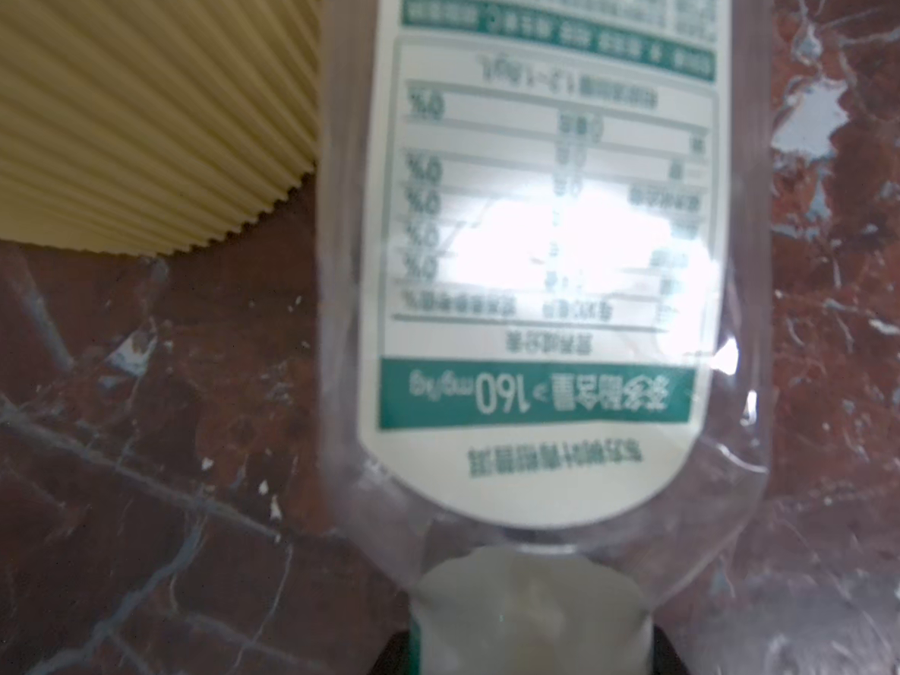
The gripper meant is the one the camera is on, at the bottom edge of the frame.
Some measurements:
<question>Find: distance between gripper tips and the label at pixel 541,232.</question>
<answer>74 millimeters</answer>
